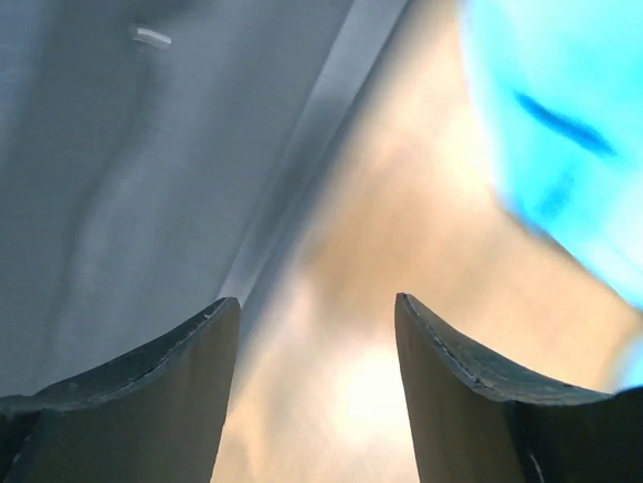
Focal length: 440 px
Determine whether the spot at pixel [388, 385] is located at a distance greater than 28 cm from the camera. No.
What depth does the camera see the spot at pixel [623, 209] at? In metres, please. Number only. 0.167
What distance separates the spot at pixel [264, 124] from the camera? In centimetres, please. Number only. 18.7
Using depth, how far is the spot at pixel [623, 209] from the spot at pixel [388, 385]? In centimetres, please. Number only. 12.1
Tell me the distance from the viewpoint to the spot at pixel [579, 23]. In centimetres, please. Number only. 16.1
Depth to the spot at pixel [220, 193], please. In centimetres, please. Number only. 19.5
